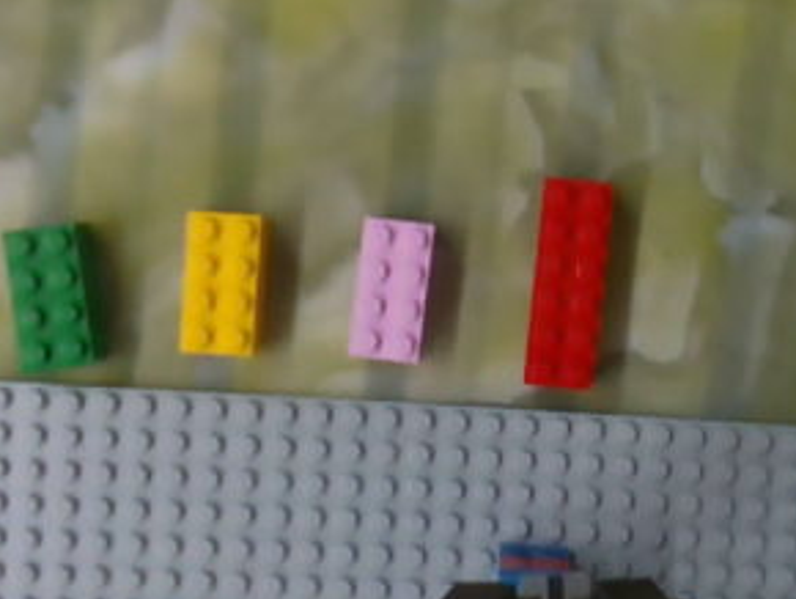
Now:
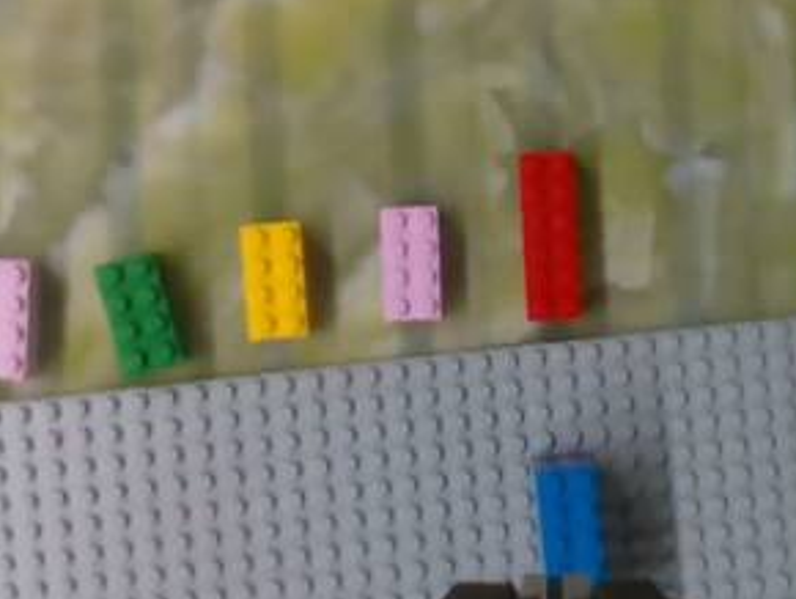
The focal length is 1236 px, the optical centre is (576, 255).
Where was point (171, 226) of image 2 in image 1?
[108, 192]
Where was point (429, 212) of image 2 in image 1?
[423, 231]
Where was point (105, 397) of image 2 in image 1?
out of view
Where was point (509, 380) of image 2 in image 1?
[488, 448]
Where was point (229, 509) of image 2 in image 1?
[125, 548]
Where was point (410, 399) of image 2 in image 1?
[364, 451]
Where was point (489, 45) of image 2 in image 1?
[532, 33]
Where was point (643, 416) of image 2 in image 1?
[644, 518]
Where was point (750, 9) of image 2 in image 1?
out of view
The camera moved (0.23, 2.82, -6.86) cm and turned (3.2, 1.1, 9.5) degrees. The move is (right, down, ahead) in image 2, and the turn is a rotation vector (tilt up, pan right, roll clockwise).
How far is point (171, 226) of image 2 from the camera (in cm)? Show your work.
In image 1: (108, 192)
Lens distortion: small
Corrected for the turn = (108, 192) rotated by (-3.2, -1.1, -9.5) degrees = (82, 341)
Parallax in y = 341 - 226 = 115 px
Pixels from centre = 341 - 255 = 86 px
Depth = (focal length * move down - pixels from centre * move ahead) / parallax = (1236 * 2.82 - 86 * (-6.86)) / 115 = (3485.52 - (-589.96)) / 115 = 4075.48 / 115 = 35.4 cm
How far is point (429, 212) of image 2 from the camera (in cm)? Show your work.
In image 1: (423, 231)
Lens distortion: small
Corrected for the turn = (423, 231) rotated by (-3.2, -1.1, -9.5) degrees = (403, 327)
Parallax in y = 327 - 212 = 115 px
Pixels from centre = 327 - 255 = 72 px
Depth = (focal length * move down - pixels from centre * move ahead) / parallax = (1236 * 2.82 - 72 * (-6.86)) / 115 = (3485.52 - (-493.92)) / 115 = 3979.44 / 115 = 34.6 cm
